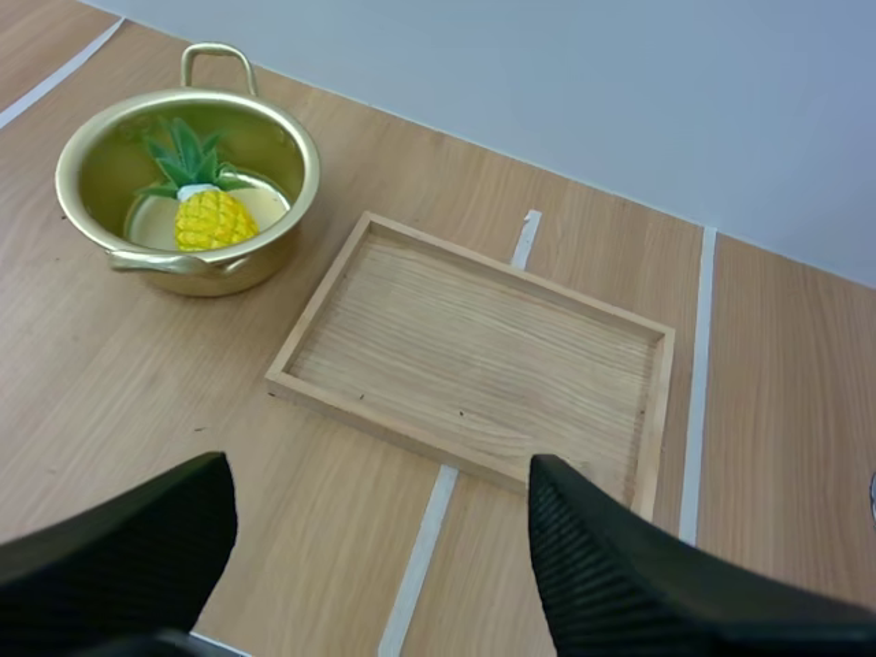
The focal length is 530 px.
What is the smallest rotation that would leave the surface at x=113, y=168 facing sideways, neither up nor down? ~9 deg.
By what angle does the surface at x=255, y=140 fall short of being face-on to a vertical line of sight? ~79 deg.
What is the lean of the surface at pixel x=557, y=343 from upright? ~90 deg.
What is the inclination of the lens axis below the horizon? ~58 deg.
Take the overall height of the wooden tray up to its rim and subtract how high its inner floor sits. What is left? ~16 millimetres.
